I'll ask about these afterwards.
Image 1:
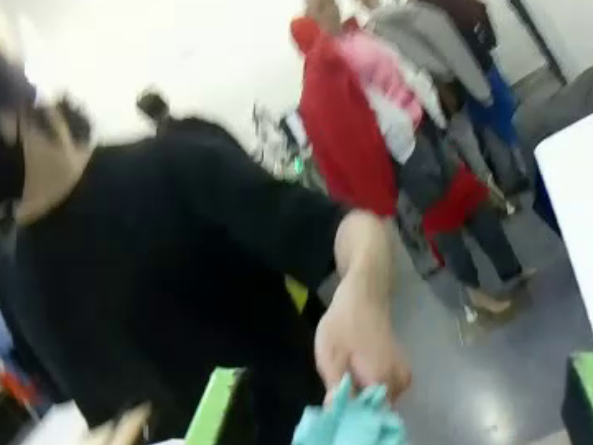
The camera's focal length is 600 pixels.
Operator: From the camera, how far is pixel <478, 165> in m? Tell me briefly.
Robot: Maybe 3.29m.
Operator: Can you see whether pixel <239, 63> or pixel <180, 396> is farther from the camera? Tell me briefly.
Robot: Pixel <239, 63>, I'd say.
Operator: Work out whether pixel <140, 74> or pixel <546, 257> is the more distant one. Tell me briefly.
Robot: That's pixel <140, 74>.
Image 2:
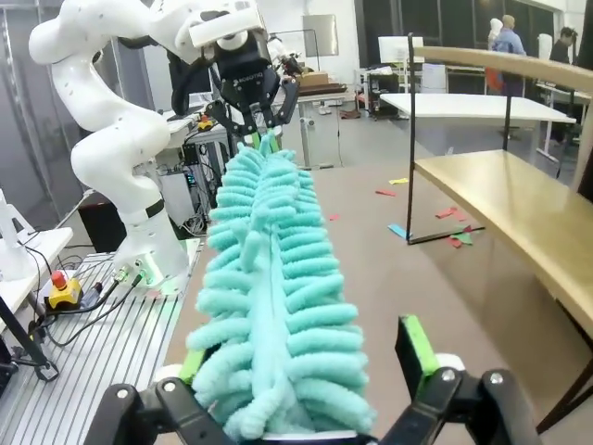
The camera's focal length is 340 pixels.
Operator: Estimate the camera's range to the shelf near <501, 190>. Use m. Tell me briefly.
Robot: Close to 0.39m.
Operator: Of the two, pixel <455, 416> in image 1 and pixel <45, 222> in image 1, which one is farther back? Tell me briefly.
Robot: That's pixel <455, 416> in image 1.
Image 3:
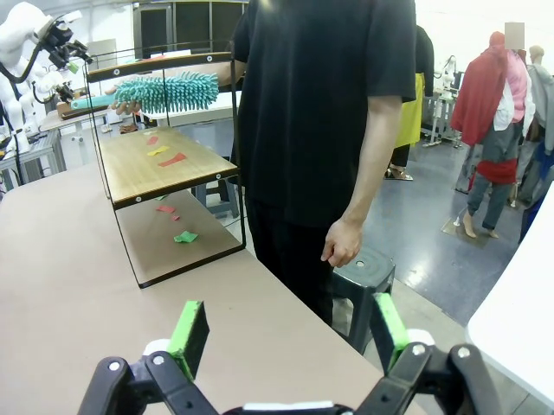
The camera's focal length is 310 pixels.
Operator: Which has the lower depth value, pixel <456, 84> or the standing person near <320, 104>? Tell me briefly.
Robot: Going with the standing person near <320, 104>.
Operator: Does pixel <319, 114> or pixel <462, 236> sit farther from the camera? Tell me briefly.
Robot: It would be pixel <462, 236>.
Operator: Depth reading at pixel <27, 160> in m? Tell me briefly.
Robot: 1.75m.
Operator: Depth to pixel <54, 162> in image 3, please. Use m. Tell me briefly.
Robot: Depth: 1.97m.
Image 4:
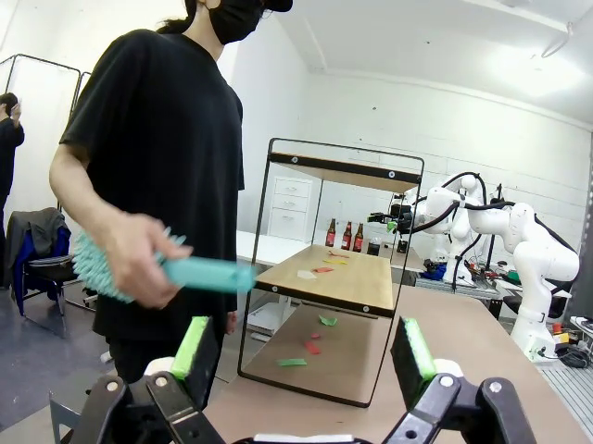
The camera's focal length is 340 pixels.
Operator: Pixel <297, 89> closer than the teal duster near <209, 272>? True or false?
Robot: False
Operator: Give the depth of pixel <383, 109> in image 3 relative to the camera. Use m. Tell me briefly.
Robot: Its depth is about 0.52m.
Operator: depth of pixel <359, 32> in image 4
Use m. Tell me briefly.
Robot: Approximately 3.10m.
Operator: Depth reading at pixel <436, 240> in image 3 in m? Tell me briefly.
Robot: 2.04m from the camera.
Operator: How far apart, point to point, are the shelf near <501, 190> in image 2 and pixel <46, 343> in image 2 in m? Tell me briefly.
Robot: The distance is about 0.97m.
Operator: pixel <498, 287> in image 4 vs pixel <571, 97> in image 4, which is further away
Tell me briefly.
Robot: My answer is pixel <571, 97> in image 4.
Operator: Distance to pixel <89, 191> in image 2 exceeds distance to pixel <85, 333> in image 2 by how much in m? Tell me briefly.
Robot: Pixel <89, 191> in image 2 is 2.94m farther back.
